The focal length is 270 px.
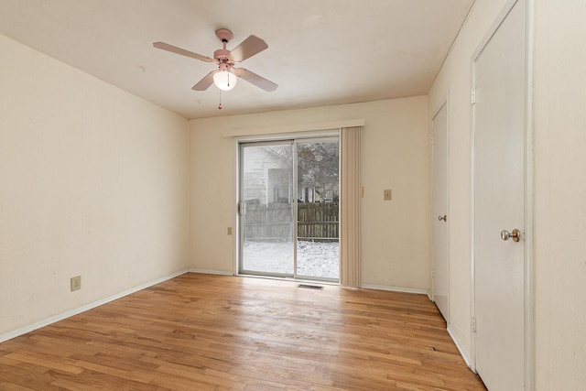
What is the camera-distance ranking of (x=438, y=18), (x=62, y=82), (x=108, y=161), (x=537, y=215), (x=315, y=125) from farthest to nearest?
(x=315, y=125)
(x=108, y=161)
(x=62, y=82)
(x=438, y=18)
(x=537, y=215)

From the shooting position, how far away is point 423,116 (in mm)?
3521

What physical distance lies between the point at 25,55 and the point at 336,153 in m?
3.42

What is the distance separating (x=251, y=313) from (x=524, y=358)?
2231 millimetres

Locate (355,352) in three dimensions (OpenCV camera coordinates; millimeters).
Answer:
(482, 1203, 2098)

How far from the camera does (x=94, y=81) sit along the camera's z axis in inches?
119

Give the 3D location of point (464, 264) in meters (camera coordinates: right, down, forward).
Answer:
(1.28, 0.51, 2.04)

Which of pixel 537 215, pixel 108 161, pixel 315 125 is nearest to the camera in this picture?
pixel 537 215

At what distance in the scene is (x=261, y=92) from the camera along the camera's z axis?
11.1ft

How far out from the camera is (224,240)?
4363 mm

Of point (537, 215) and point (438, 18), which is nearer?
point (537, 215)

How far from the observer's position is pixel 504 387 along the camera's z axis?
142 cm

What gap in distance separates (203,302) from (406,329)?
2.15 meters

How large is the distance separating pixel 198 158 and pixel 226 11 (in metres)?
2.89

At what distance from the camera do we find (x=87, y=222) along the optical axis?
295 centimetres

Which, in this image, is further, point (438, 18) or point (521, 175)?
point (438, 18)

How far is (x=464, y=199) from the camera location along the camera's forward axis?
6.66 feet

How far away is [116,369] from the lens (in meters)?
1.89

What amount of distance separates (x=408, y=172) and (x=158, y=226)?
140 inches

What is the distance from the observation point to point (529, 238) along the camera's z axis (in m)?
1.19

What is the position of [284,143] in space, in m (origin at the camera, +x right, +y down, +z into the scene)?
(-0.13, -0.80, 4.20)

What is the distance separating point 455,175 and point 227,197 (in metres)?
3.19

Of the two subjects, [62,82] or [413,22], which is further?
[62,82]
